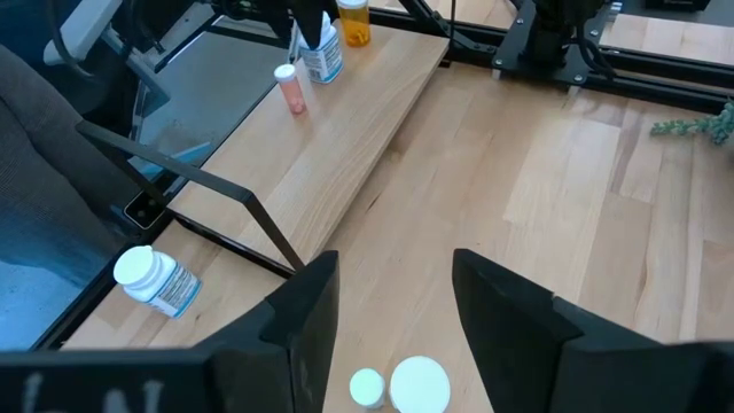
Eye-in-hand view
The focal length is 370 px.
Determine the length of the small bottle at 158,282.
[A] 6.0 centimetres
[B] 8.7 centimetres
[B] 8.7 centimetres
